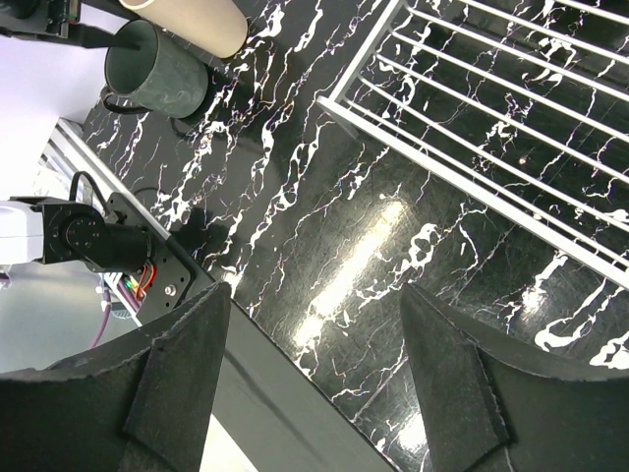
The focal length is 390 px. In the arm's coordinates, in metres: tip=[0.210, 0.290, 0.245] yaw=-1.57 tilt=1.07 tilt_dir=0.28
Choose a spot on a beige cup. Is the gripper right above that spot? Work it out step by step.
Beige cup: pixel (212, 25)
Where the gripper would land: (431, 290)
Gap right in the picture: about -0.210 m
Gap up in the picture: about 0.295 m
Picture right, in the arm's axes = (cos(yaw), sin(yaw)) = (cos(-1.57), sin(-1.57)) = (0.001, -1.000)
Picture up, in the arm's axes = (-sin(yaw), cos(yaw)) = (1.000, 0.001)
Move = gap right * picture right + gap up * picture up = -0.210 * (0.001, -1.000) + 0.295 * (1.000, 0.001) = (0.295, 0.210) m
Goal = tip + move = (0.210, 0.290) + (0.295, 0.210) = (0.505, 0.500) m
Length of the move = sqrt(0.295^2 + 0.210^2) = 0.362 m
Lined up (within 0.02 m)? 0.362 >= 0.02, so no
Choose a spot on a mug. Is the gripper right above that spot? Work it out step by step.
Mug: pixel (158, 76)
Where the gripper would land: (431, 290)
Gap right in the picture: about -0.266 m
Gap up in the picture: about 0.239 m
Picture right, in the arm's axes = (cos(yaw), sin(yaw)) = (cos(-1.57), sin(-1.57)) = (0.001, -1.000)
Picture up, in the arm's axes = (-sin(yaw), cos(yaw)) = (1.000, 0.001)
Move = gap right * picture right + gap up * picture up = -0.266 * (0.001, -1.000) + 0.239 * (1.000, 0.001) = (0.239, 0.266) m
Goal = tip + move = (0.210, 0.290) + (0.239, 0.266) = (0.449, 0.556) m
Length of the move = sqrt(0.239^2 + 0.266^2) = 0.358 m
Lined up (within 0.02 m)? 0.358 >= 0.02, so no
